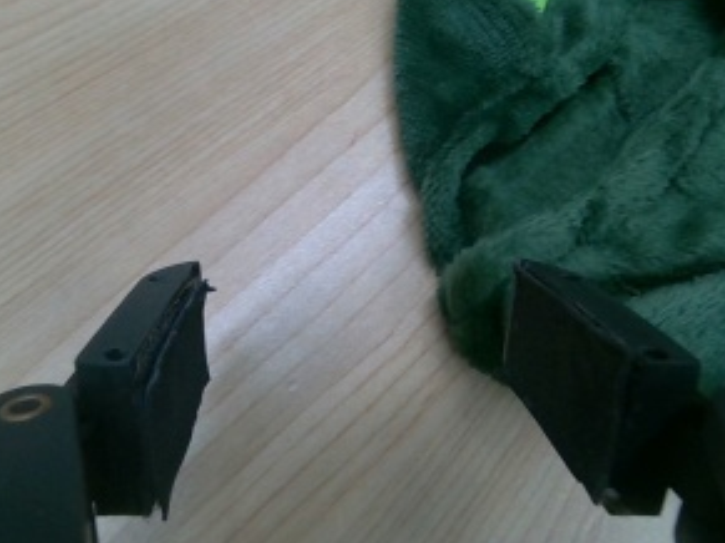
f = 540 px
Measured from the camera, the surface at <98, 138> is 0.144 m away.
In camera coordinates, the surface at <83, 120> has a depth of 0.145 m.
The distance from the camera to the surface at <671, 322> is 0.106 m.
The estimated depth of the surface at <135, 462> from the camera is 0.069 m.
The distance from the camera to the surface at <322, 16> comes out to 0.166 m.
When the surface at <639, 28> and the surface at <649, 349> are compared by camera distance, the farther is the surface at <639, 28>.
